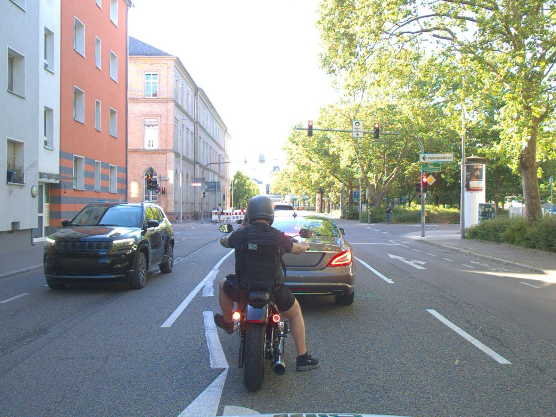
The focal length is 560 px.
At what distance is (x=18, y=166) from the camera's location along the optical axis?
18822 millimetres

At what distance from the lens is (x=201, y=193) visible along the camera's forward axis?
63.6 metres

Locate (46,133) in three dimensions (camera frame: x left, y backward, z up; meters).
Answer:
(8.70, -21.27, 2.70)

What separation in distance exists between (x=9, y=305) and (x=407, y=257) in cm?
1210

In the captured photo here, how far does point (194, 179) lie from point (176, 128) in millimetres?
10217

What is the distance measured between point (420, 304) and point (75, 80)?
19.2 metres

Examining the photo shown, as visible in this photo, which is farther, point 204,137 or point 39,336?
point 204,137

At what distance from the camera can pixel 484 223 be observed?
957 inches

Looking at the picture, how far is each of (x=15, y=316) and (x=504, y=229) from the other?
19.4 meters

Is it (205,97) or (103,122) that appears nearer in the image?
(103,122)

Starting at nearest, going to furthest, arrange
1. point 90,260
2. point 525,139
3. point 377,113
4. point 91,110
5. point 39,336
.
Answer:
point 39,336, point 90,260, point 525,139, point 91,110, point 377,113

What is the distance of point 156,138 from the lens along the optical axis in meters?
48.9

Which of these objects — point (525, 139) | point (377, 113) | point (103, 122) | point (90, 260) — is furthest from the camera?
point (377, 113)

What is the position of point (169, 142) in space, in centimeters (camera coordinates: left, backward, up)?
(930, -4824, 536)

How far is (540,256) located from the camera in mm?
17214

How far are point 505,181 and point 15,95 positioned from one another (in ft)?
164

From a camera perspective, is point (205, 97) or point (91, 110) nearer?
point (91, 110)

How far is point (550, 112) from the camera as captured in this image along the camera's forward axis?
2114 centimetres

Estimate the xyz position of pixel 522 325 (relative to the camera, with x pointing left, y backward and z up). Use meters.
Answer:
(-3.32, -7.56, -1.51)

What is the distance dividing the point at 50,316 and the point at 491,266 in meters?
11.7

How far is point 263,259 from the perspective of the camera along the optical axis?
4.85 metres

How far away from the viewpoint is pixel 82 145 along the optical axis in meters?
24.3

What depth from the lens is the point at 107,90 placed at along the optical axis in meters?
27.7
